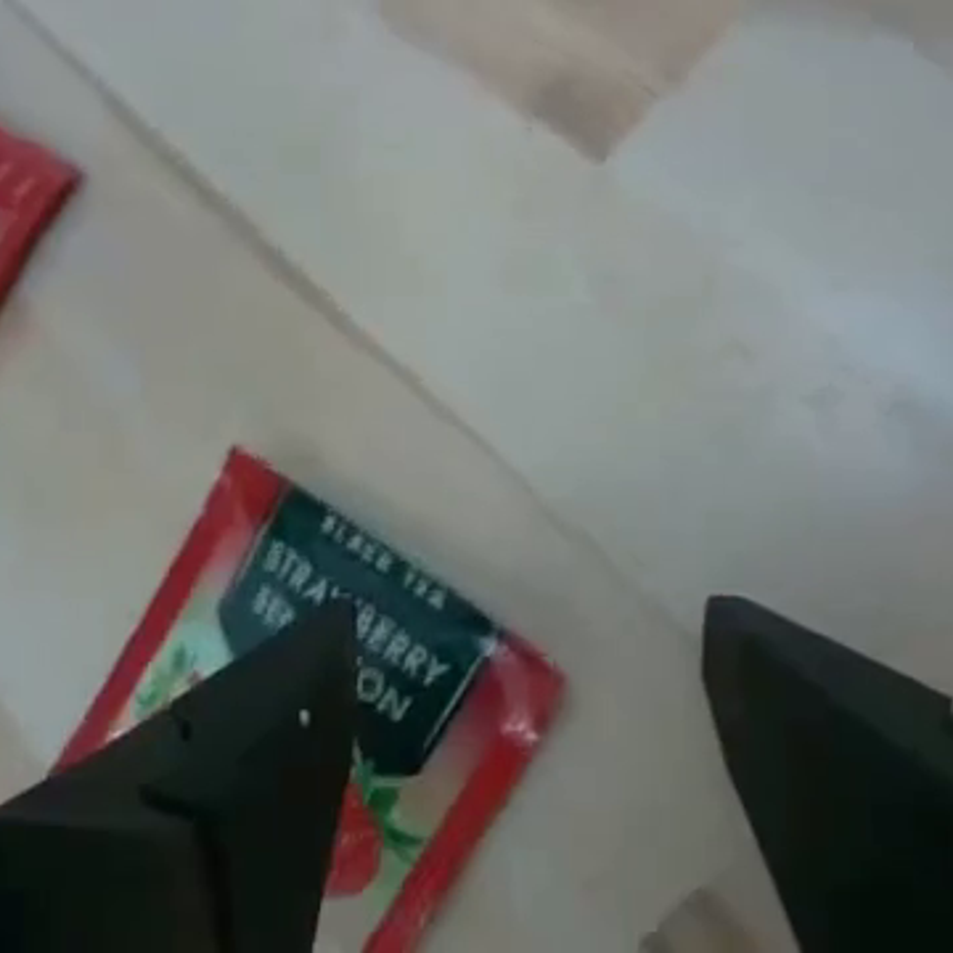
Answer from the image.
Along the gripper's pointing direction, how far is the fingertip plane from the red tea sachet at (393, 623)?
16 mm
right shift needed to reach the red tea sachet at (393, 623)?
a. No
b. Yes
a
